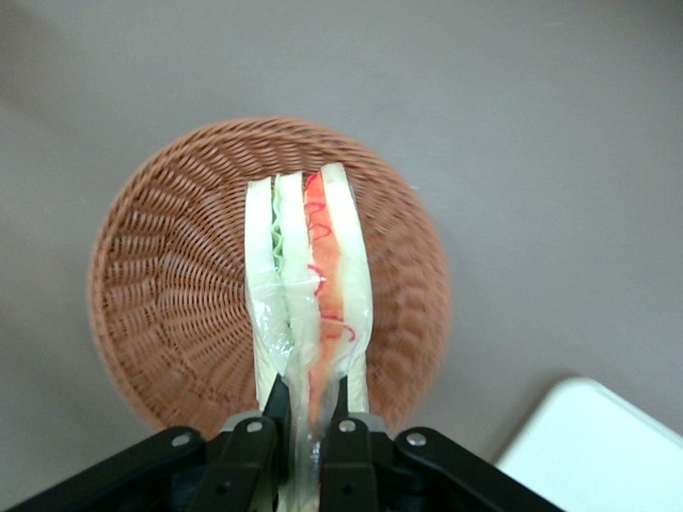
Q: How far apart are pixel (361, 205) and pixel (618, 277) in real space, point to point? Answer in cm.
A: 24.4
Q: how far between the sandwich located at (310, 276) and pixel (93, 276)
Answer in cm.
A: 27.1
Q: Give the pixel coordinates of the basket.
A: (171, 309)
Q: How far back from the lens is the tray located at (598, 444)? Answer in cm.
A: 38.6
